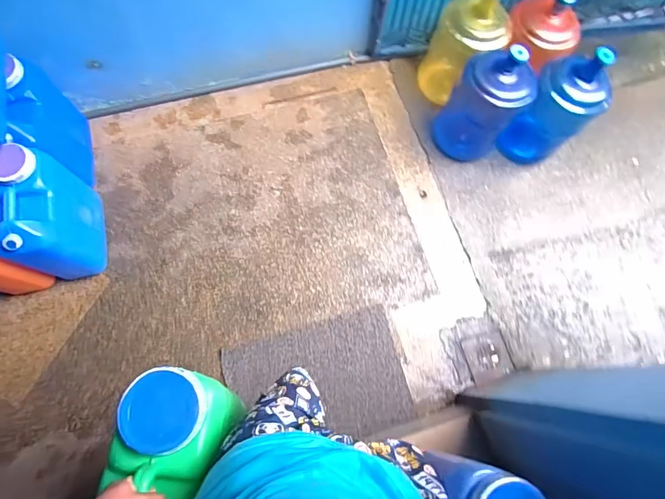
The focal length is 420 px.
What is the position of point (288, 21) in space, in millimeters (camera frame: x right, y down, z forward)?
(-175, -899, 1595)

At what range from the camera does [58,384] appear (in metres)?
1.419

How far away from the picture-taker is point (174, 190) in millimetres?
1619

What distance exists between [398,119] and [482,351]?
3.165 feet

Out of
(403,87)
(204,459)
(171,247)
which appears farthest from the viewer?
(403,87)

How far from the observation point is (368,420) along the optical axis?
141.9cm

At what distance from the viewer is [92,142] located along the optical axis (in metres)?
1.605

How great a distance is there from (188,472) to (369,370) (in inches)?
35.35

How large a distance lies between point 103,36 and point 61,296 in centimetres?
94.4

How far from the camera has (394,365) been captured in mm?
1473

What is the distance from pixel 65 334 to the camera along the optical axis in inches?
58.35

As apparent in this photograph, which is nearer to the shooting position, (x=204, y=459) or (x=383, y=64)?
(x=204, y=459)

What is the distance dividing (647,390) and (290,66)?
5.339 ft

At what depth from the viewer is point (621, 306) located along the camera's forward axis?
158.0cm

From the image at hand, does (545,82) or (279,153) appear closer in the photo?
(545,82)

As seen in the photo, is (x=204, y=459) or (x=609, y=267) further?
(x=609, y=267)

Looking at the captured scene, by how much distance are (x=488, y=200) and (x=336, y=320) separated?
2.534 ft

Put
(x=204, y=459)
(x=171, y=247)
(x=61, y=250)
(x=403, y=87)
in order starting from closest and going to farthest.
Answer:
1. (x=204, y=459)
2. (x=61, y=250)
3. (x=171, y=247)
4. (x=403, y=87)

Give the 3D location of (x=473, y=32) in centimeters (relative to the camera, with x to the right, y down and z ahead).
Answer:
(49.2, -76.2, 142.5)

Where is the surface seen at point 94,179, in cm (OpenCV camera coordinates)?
(-90.6, -26.7, 156.4)

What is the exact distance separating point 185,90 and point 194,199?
473 millimetres

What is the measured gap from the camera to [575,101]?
141.2 cm

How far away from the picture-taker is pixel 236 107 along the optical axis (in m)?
1.717
